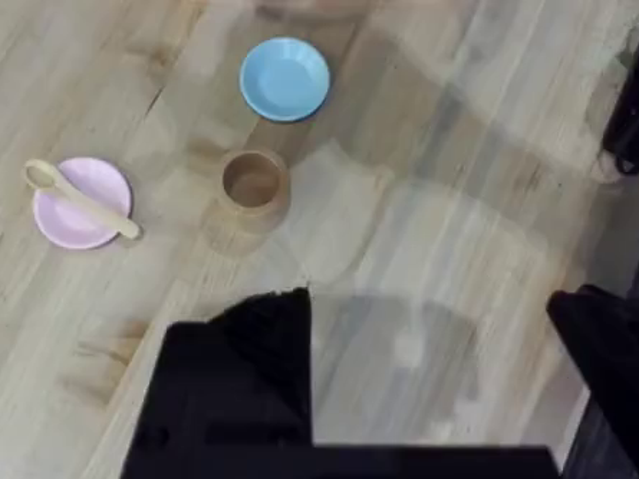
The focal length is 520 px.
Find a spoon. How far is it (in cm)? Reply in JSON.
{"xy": [46, 179], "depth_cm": 43.6}
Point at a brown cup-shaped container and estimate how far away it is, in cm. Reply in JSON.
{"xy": [253, 194], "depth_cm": 43.0}
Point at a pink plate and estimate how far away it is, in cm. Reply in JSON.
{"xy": [68, 227], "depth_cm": 43.7}
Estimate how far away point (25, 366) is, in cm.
42.1
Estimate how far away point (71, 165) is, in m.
0.44
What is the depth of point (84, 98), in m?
0.46
